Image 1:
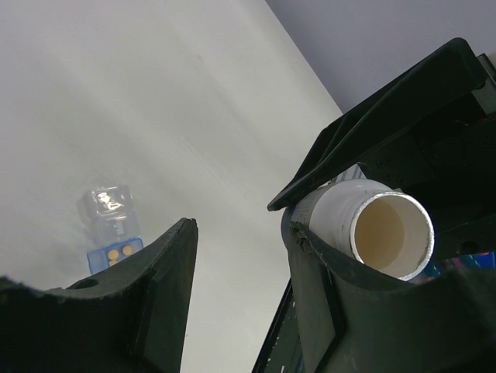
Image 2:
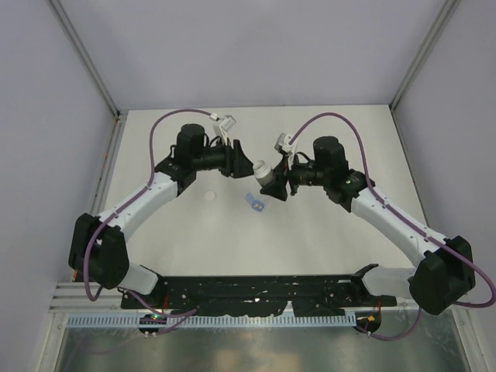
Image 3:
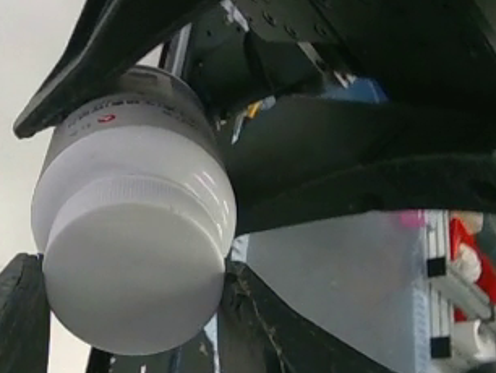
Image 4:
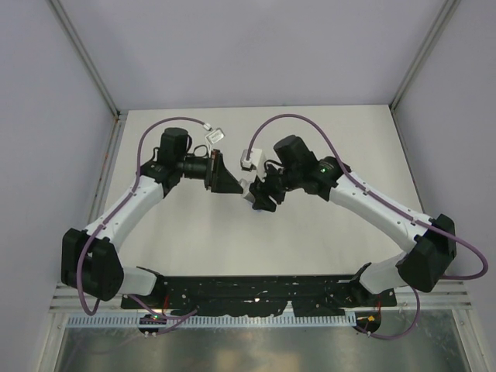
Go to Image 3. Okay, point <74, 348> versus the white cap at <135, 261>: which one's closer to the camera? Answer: Going with the white cap at <135, 261>.
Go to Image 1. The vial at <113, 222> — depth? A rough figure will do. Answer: I'd say 302 millimetres.
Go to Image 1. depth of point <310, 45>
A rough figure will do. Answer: Somewhere near 680 millimetres.
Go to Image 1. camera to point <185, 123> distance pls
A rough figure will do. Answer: 415 millimetres, roughly.
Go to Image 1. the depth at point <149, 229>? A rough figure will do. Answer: Depth: 347 millimetres.
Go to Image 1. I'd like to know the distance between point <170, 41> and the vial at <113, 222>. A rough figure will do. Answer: Approximately 276 millimetres.
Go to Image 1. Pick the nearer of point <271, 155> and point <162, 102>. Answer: Looks like point <162, 102>.
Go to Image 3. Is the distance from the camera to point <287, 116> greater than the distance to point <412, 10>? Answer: yep
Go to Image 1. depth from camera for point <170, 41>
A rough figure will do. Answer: The camera is 431 millimetres from point <170, 41>.
